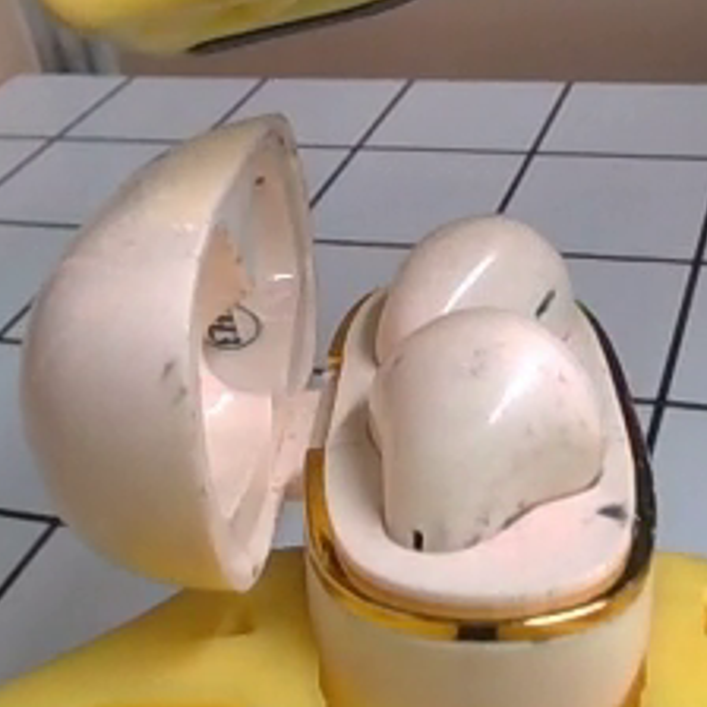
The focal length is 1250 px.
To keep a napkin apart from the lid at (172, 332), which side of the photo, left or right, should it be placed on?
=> right
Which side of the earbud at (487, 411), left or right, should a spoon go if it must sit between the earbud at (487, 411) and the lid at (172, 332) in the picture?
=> left
